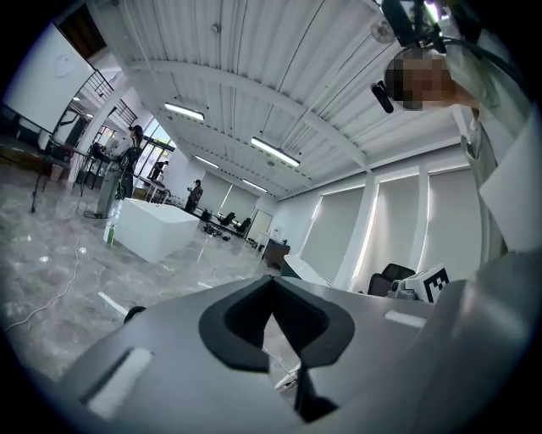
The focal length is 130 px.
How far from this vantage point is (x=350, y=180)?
2.65 meters

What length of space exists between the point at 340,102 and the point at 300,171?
2392mm

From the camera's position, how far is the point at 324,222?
308.8 centimetres

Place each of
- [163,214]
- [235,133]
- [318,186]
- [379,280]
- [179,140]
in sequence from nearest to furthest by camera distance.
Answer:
[379,280]
[163,214]
[235,133]
[318,186]
[179,140]

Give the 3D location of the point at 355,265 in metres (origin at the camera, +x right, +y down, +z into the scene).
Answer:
(1.370, 0.831, 1.735)

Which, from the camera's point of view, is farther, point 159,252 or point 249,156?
point 249,156

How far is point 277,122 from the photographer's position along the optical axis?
2.21 metres

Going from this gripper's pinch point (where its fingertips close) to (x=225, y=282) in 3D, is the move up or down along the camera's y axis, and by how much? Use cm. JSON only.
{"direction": "down", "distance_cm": 97.2}

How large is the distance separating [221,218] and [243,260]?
258.4 cm

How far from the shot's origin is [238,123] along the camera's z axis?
2.60 metres

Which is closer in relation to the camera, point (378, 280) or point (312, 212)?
point (378, 280)

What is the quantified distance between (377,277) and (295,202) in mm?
4211

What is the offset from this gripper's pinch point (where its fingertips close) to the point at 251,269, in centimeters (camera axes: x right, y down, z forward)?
(-42.3, 123.7, 271.0)

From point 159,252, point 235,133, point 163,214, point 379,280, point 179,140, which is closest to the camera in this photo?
point 379,280

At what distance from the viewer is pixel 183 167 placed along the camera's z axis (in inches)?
178.69

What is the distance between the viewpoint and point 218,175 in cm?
492.5

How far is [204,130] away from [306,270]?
4.47 m

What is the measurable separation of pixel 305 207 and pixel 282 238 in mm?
1480

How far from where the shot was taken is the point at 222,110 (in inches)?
90.87

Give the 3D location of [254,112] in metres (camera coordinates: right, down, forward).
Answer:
(-0.303, -2.027, 2.133)

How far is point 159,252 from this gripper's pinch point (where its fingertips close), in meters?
1.88

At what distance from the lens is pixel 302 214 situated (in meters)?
4.14

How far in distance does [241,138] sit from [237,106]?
109.2 centimetres

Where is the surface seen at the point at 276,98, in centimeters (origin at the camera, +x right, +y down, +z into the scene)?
(10.3, -174.9, 153.9)

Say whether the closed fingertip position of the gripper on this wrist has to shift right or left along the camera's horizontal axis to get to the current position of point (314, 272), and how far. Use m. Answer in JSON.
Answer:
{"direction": "right", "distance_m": 0.872}

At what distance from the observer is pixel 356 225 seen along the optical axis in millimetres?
2002

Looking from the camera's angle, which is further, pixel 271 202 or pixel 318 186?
pixel 271 202
